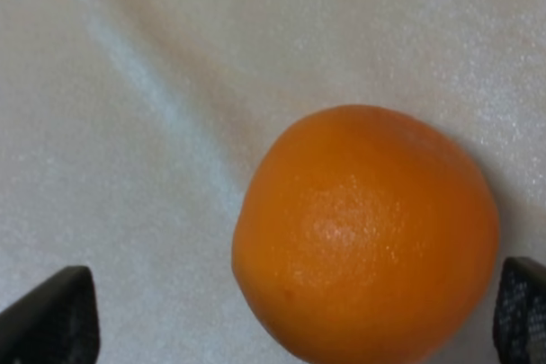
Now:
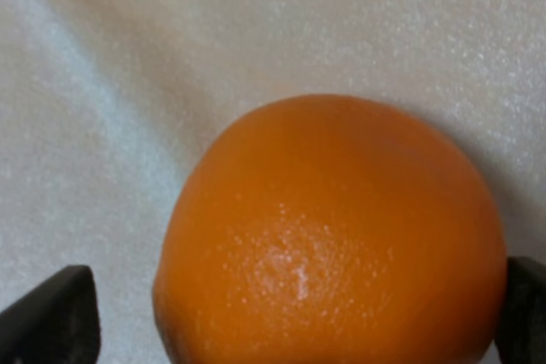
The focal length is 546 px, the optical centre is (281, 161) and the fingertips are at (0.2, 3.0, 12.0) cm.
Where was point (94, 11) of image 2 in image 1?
[164, 49]
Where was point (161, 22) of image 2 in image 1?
[212, 56]
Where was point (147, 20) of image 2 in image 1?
[201, 55]
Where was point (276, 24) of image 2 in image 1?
[300, 56]
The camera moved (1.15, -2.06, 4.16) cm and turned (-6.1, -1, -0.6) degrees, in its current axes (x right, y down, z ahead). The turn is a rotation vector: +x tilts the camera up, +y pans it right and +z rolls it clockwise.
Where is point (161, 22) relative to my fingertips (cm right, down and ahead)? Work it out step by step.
In image 1: (212, 56)
Lens distortion: small
Without the rotation = (212, 56) rotated by (6.1, 1, 0.6) degrees = (221, -6)
Parallax in x = 221 − 161 = 60 px
Pixels from centre = 221 − 281 = -60 px
Depth = (focal length × move right − pixels from centre × move ahead) / parallax = (546 × 1.15 − (-60) × 4.16) / 60 = (627.9 − (-249.6)) / 60 = 877.5 / 60 = 14.6 cm
Right of the camera = (x − centre x) × depth / focal length = (161 − 281) × 14.6 / 546 = -3.2 cm
Down from the camera = (y − centre y) × depth / focal length = (22 − 161) × 14.6 / 546 = -3.7 cm
From the fingertips = (right, down, depth) − fingertips = (-3.2, -3.7, 14.6) − (0.2, 3.0, 12.0) = (-3.4, -6.7, 2.6) cm
Between the fingers? no
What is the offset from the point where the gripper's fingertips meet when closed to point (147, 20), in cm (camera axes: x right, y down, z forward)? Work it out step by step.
In image 1: (201, 55)
Lens distortion: small
Without the rotation = (201, 55) rotated by (6.1, 1, 0.6) degrees = (210, -7)
Parallax in x = 210 − 147 = 63 px
Pixels from centre = 210 − 281 = -71 px
Depth = (focal length × move right − pixels from centre × move ahead) / parallax = (546 × 1.15 − (-71) × 4.16) / 63 = (627.9 − (-295.36)) / 63 = 923.26 / 63 = 14.7 cm
Right of the camera = (x − centre x) × depth / focal length = (147 − 281) × 14.7 / 546 = -3.6 cm
Down from the camera = (y − centre y) × depth / focal length = (20 − 161) × 14.7 / 546 = -3.8 cm
From the fingertips = (right, down, depth) − fingertips = (-3.6, -3.8, 14.7) − (0.2, 3.0, 12.0) = (-3.8, -6.8, 2.7) cm
Between the fingers? no
